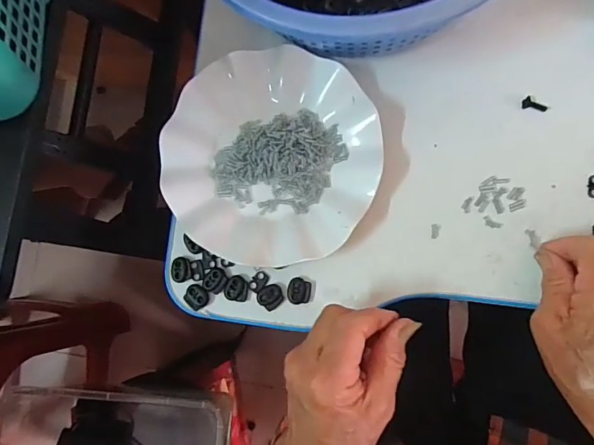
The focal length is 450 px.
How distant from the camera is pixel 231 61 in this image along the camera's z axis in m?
0.383

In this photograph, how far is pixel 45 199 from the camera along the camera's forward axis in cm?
36.4

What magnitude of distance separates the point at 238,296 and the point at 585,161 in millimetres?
296

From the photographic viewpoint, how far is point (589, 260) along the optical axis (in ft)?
0.989

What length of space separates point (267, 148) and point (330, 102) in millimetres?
67

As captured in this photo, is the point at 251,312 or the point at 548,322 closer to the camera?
the point at 548,322

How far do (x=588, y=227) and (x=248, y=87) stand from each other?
0.294 metres

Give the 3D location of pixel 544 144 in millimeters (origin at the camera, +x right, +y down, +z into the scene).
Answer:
(197, -62, 364)

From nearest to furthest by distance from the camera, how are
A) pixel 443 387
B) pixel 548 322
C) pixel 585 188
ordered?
pixel 548 322 < pixel 585 188 < pixel 443 387

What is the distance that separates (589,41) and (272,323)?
34.1cm

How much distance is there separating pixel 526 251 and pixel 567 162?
79 mm

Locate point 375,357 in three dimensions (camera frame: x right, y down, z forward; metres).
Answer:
(0.053, 0.091, 0.303)

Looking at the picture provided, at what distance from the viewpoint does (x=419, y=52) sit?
0.382 m

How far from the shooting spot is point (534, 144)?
0.365m

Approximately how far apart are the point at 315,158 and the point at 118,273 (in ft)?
2.868

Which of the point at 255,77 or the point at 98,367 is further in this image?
the point at 98,367

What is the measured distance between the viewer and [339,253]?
1.216 ft

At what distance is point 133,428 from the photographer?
67.9 centimetres

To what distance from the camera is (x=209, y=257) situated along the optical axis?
0.382 metres

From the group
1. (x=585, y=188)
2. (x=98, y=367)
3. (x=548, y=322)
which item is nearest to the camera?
(x=548, y=322)

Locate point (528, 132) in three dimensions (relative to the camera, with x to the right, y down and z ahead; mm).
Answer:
(185, -72, 366)

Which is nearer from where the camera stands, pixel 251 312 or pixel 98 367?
pixel 251 312

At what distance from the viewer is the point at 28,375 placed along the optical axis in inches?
42.74
